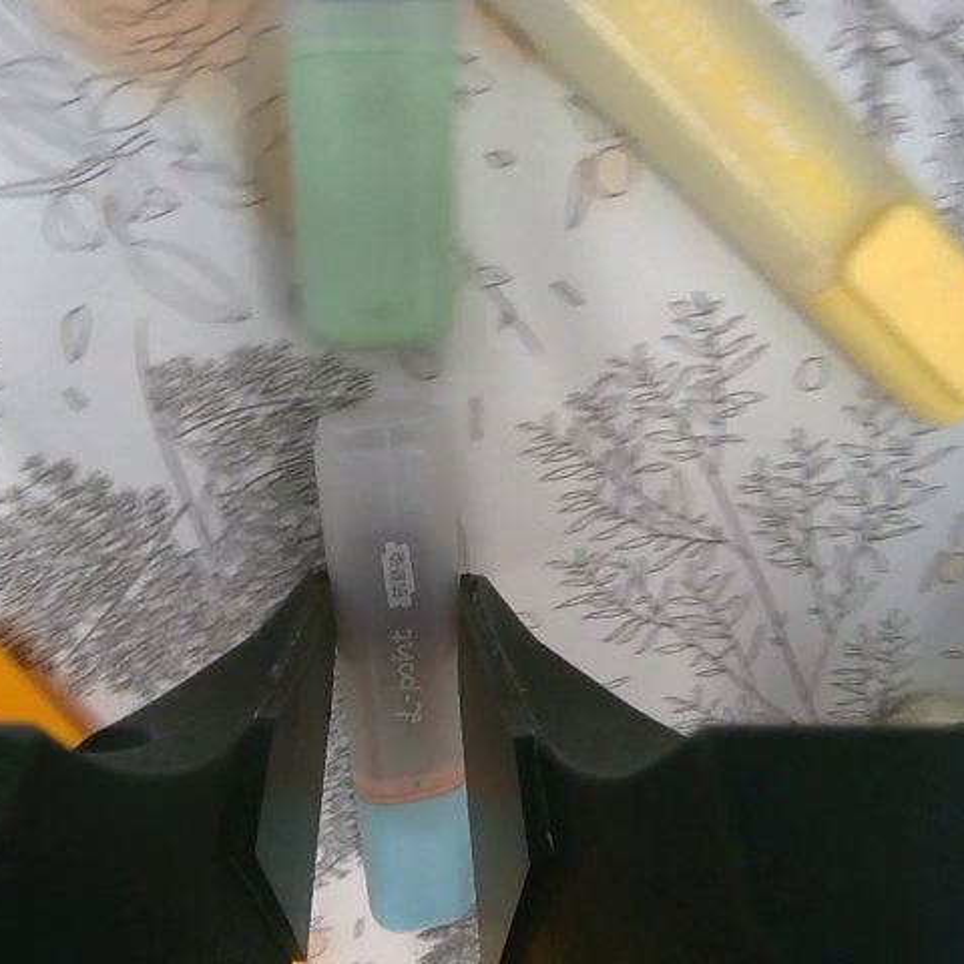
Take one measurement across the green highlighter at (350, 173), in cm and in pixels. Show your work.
Real size ~ 2.2 cm
Opposite edges: (294, 173), (452, 173)
Size in pixels = 452 - 294 = 158 px
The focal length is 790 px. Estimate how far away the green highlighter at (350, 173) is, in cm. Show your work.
Depth = focal length * real size / size in pixels = 790 * 2.2 / 158 = 11.0 cm
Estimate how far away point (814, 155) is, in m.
0.116
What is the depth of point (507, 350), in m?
0.138
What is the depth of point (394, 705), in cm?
14.7
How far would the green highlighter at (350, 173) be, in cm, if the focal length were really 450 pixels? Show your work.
Depth = focal length * real size / size in pixels = 450 * 2.2 / 158 = 6.3 cm
